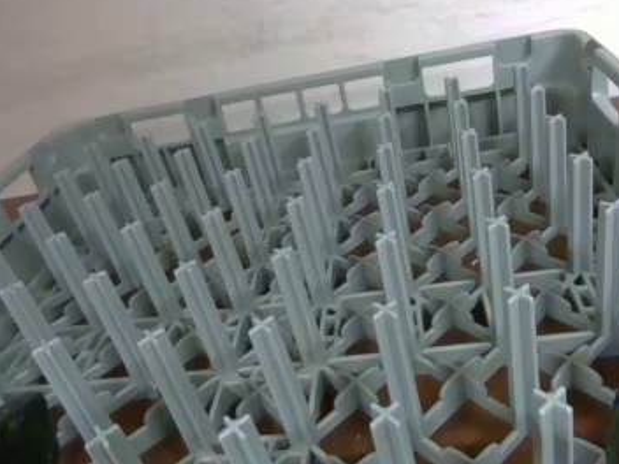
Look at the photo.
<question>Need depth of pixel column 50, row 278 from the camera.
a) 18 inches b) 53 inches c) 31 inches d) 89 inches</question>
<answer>a</answer>
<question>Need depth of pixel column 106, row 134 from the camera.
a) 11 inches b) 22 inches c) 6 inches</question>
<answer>b</answer>
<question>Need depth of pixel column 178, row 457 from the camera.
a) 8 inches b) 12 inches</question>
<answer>b</answer>
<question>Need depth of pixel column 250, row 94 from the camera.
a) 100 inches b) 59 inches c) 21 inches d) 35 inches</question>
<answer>c</answer>
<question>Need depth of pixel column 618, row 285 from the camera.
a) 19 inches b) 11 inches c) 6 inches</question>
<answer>b</answer>
